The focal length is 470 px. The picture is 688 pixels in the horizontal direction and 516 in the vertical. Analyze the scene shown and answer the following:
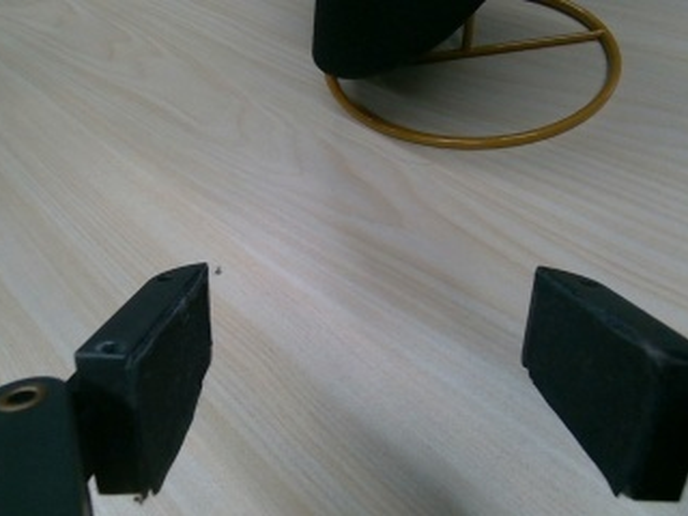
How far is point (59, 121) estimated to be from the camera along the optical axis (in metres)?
0.266

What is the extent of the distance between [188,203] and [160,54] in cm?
14.4

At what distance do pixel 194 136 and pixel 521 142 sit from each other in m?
0.166

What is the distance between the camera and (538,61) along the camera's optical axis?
0.263 meters

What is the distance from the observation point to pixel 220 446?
0.151m

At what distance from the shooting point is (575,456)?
142 millimetres

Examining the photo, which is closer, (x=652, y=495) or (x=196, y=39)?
(x=652, y=495)

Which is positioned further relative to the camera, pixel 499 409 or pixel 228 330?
pixel 228 330

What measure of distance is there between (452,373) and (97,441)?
121 millimetres

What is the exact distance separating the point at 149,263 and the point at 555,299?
16.4 centimetres

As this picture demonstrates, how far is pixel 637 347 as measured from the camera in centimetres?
7.0

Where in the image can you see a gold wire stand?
(512, 97)

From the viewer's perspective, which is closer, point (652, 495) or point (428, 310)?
point (652, 495)

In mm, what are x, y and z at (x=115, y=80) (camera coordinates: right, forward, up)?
(-144, 286, 112)

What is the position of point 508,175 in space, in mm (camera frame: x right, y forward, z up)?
(74, 214, 37)

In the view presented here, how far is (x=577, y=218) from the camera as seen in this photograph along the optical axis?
0.648 feet

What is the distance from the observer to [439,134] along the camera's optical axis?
233mm

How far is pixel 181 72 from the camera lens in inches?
11.23
